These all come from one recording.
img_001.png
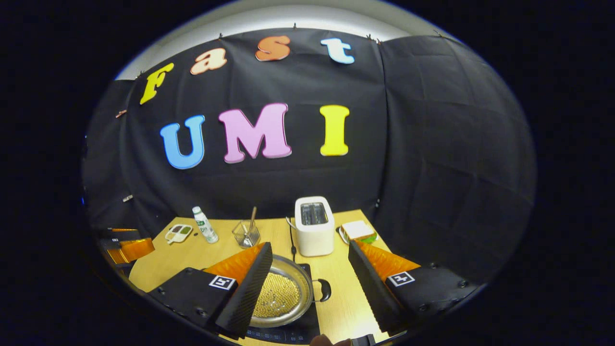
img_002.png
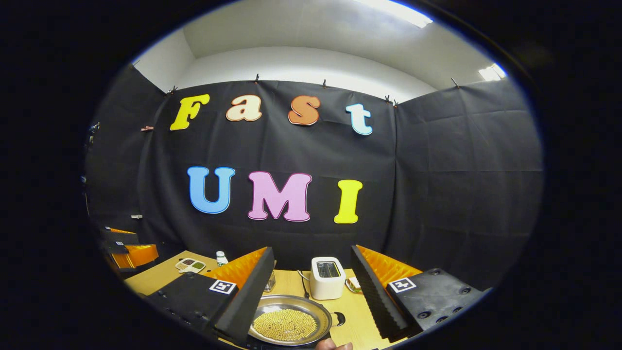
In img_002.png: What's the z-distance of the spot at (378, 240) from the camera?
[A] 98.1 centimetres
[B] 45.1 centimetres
A
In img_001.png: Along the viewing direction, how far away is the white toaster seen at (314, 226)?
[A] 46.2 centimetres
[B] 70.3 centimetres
A
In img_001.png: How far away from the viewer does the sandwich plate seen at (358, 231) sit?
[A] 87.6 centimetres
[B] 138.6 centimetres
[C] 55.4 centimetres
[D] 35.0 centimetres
C
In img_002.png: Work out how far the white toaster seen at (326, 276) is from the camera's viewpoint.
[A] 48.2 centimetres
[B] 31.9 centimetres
A
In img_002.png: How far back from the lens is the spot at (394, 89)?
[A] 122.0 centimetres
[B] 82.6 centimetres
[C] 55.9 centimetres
A
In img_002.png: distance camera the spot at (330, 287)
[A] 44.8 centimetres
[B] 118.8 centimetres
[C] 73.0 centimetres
A
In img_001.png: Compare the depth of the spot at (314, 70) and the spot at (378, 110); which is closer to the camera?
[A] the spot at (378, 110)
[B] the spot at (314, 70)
B
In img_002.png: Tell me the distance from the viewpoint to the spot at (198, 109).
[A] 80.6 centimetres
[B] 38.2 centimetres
A
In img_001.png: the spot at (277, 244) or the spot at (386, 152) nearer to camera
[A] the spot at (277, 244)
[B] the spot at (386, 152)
A
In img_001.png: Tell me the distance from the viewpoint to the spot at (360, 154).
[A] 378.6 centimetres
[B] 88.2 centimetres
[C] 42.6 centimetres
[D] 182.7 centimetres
B
